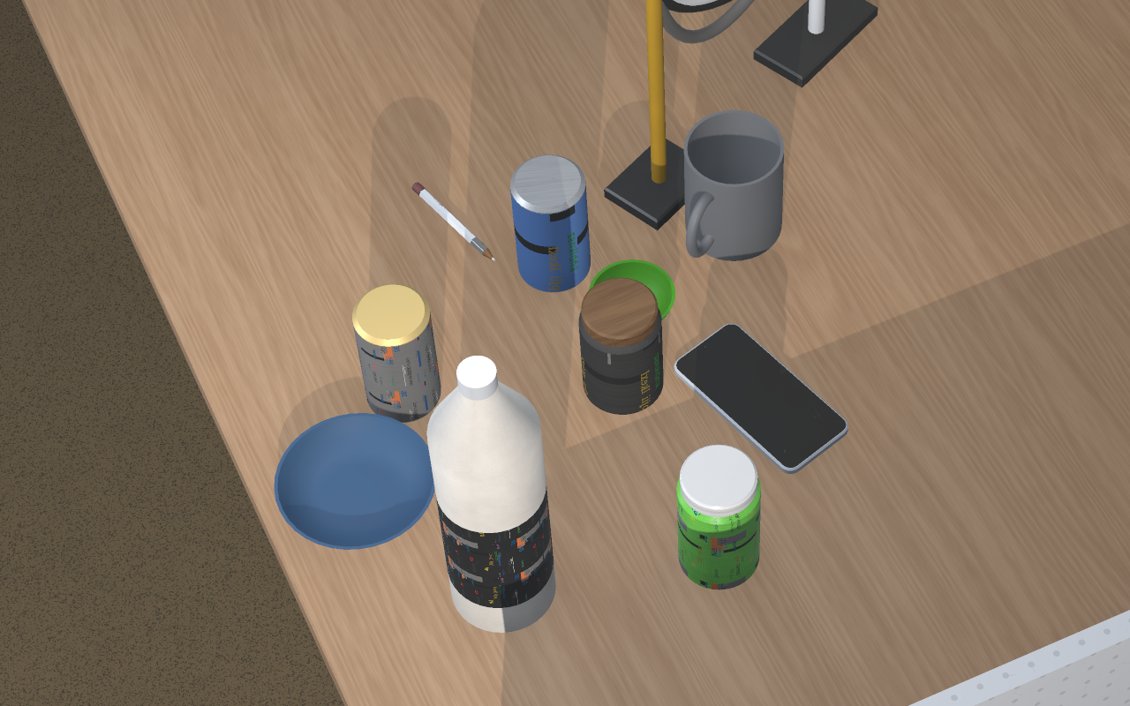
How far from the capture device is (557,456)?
2385 millimetres

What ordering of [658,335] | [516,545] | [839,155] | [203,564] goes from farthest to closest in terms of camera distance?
[203,564]
[839,155]
[658,335]
[516,545]

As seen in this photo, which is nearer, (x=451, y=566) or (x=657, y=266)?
(x=451, y=566)

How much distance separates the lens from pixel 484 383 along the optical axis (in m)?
2.052

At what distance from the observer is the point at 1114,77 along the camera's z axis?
8.553ft

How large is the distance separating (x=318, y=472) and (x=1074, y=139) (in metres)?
0.771

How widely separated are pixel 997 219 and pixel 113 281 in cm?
143.0

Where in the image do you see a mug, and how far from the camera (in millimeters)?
(728, 207), 2439 millimeters

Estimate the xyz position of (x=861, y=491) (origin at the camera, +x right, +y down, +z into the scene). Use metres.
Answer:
(0.252, 0.118, 2.349)

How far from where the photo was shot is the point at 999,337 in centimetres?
243.7

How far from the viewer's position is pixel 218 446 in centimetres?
340.1

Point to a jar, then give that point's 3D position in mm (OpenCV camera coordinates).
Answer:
(719,517), at (123, 132, 2210)

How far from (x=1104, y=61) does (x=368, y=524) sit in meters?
0.844

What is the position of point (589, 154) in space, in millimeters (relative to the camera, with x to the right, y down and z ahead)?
(23, -185, 2581)

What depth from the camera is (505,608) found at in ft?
7.395

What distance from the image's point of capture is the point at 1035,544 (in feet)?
7.581

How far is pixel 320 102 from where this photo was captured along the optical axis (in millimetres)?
2635

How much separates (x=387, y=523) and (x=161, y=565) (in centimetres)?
101.9

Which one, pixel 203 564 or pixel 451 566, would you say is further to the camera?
pixel 203 564
